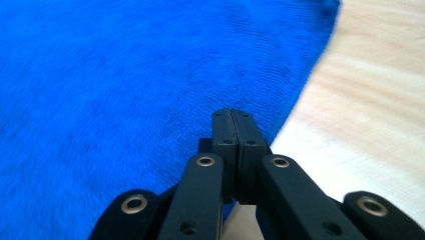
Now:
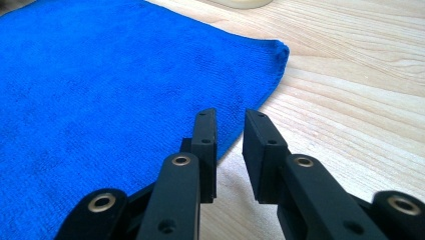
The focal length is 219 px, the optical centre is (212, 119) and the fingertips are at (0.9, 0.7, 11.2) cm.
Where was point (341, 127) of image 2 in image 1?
[364, 119]
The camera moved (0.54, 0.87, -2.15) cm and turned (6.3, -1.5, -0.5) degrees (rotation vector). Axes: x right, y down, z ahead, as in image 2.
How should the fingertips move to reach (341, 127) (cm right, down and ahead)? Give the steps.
Match in image 1: (364, 119)
Lens distortion: small
Without the rotation = (364, 119) rotated by (-6.3, 1.5, 0.5) degrees = (374, 145)
Disparity in x = 374 - 341 = 33 px
Pixels from centre = 374 - 212 = 162 px
Depth = (focal length × move right - pixels from centre × move ahead) / disparity = (219 × 0.54 - 162 × (-2.15)) / 33 = (118.26 - (-348.3)) / 33 = 466.56 / 33 = 14.1 cm
Right of the camera = (x - centre x) × depth / focal length = (341 - 212) × 14.1 / 219 = 8.3 cm
Down from the camera = (y - centre y) × depth / focal length = (127 - 119) × 14.1 / 219 = 0.5 cm
Offset = (right, down, depth) - fingertips = (8.3, 0.5, 14.1) - (0.9, 0.7, 11.2) = (7.4, -0.2, 2.9) cm
Between the fingers? no
